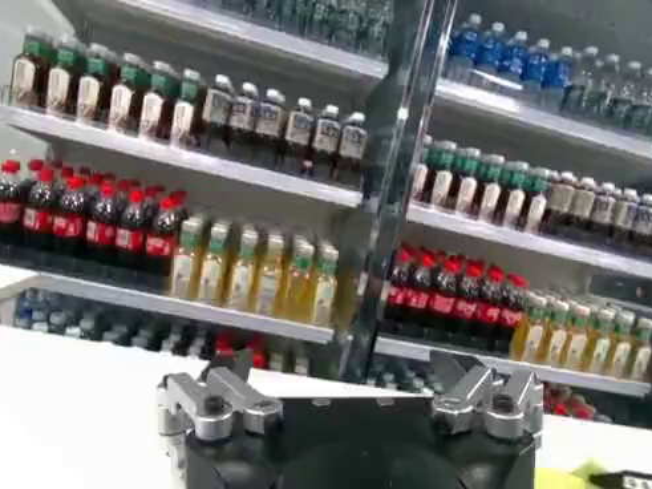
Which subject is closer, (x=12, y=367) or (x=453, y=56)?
(x=12, y=367)

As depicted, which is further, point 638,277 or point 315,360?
point 638,277

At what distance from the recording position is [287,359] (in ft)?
4.197

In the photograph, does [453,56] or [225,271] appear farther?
[453,56]

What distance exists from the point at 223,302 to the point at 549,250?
0.907m

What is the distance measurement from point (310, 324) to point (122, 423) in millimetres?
753

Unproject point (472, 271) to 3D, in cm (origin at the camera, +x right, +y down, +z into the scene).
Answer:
(41.1, 7.7, 124.1)

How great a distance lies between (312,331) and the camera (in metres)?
1.119

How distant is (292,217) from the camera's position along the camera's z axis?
140.5 centimetres

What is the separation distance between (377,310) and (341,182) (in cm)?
35.2

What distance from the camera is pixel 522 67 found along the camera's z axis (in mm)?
1288

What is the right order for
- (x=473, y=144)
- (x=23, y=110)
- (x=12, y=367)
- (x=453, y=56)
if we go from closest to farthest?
(x=12, y=367), (x=23, y=110), (x=453, y=56), (x=473, y=144)

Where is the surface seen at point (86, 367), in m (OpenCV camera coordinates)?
(-0.270, 0.139, 0.486)

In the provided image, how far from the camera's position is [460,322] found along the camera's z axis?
123.2 cm

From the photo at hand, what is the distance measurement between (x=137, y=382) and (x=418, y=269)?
869mm

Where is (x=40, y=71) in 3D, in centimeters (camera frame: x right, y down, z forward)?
(-67.8, -41.1, 102.5)

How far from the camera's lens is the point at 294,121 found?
113.1cm

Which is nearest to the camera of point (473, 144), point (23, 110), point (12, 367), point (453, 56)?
point (12, 367)

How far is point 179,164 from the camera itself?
3.428ft

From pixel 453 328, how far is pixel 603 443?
0.600m

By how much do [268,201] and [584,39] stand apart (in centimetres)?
114.6

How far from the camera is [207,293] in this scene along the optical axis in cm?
109.2

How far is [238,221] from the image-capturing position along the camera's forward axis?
128.9cm
